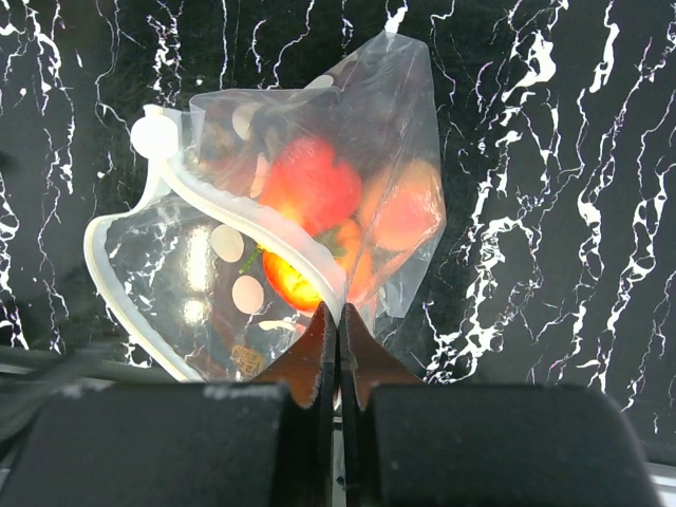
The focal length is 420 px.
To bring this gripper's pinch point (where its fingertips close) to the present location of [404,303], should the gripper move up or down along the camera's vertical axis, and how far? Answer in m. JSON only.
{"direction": "down", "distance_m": 0.025}

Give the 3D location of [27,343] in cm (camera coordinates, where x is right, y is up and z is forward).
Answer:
(-32.9, -9.0, 42.8)

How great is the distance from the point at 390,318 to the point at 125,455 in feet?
1.276

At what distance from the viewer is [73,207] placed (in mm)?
384

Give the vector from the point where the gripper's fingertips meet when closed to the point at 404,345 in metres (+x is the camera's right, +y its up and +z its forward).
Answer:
(0.064, -0.070, 0.271)

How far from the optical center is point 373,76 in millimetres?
347

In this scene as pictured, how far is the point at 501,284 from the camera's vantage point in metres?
0.398

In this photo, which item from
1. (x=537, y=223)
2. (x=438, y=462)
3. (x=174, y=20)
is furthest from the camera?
(x=537, y=223)

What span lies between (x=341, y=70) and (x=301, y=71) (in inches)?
1.33

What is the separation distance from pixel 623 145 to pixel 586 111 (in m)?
0.046

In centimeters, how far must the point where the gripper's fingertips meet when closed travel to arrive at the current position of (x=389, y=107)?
25.8

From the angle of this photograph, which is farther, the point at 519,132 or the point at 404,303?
the point at 404,303

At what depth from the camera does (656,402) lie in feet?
1.419

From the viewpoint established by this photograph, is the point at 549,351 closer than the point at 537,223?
No

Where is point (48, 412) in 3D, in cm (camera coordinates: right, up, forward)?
(-2.4, -1.3, 3.3)

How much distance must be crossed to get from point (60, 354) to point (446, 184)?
1.407 ft

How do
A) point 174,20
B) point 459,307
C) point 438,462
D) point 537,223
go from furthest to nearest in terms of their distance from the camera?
point 459,307, point 537,223, point 174,20, point 438,462

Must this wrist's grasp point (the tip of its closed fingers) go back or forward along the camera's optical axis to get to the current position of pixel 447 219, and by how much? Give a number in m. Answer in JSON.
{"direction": "forward", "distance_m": 0.231}

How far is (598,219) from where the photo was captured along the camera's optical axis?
377mm

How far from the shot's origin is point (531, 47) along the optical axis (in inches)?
13.25

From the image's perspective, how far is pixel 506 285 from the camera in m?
0.398

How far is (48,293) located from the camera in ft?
1.347

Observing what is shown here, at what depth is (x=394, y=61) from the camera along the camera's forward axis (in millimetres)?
343

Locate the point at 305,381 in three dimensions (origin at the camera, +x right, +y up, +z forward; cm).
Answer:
(-0.7, -2.4, 7.9)

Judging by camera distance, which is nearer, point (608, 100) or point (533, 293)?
point (608, 100)

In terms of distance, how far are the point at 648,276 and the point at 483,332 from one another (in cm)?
16.4

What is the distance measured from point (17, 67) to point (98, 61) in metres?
0.071
